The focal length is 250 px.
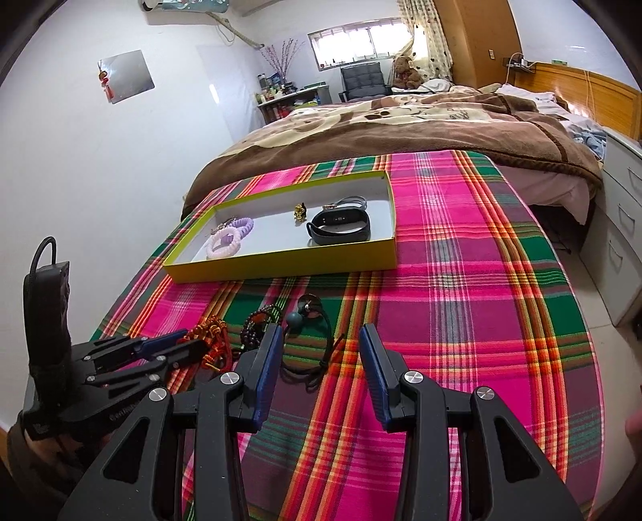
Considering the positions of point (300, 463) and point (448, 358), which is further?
point (448, 358)

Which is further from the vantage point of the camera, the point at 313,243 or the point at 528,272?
the point at 313,243

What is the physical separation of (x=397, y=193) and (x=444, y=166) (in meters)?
0.12

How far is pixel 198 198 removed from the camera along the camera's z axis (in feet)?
2.95

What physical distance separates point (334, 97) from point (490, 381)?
3130 millimetres

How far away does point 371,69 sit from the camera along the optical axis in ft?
6.55

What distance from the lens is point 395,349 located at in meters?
0.16

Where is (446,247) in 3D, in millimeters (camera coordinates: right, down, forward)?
(120, -20, 210)

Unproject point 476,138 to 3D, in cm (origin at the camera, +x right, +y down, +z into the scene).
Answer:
(49.1, -40.8, 57.2)

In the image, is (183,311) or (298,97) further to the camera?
(298,97)

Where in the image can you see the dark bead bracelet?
(257,325)

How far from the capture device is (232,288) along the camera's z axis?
254 millimetres

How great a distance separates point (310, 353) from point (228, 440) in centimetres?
12.5

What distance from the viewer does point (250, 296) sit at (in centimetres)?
23.6

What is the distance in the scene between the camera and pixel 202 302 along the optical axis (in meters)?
0.25

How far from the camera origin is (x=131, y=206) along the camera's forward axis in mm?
1156

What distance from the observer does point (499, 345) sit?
12.9 centimetres

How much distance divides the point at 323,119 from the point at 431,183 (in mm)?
918
